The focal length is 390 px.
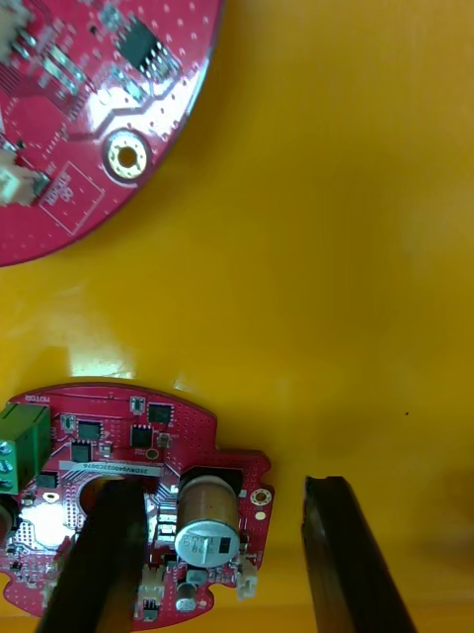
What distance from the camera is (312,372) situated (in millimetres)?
97

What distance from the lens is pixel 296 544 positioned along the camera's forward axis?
0.426 feet

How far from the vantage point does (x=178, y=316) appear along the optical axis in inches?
3.52

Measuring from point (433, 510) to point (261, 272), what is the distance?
100 millimetres

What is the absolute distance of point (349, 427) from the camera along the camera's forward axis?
10.6cm

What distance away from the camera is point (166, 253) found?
0.271ft

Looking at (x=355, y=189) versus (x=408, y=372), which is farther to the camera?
(x=408, y=372)

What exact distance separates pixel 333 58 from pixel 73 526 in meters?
0.133

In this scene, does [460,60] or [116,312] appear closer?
[460,60]

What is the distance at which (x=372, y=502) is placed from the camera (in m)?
0.120

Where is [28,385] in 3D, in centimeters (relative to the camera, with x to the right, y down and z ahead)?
(-5.1, 2.0, 9.8)

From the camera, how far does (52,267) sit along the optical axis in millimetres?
84

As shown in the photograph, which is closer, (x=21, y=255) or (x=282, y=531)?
(x=21, y=255)

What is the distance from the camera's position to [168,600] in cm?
12.1

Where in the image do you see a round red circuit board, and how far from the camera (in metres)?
[99, 406], 0.099 metres

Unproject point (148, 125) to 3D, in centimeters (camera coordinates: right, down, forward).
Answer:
(-1.2, -2.7, 5.8)
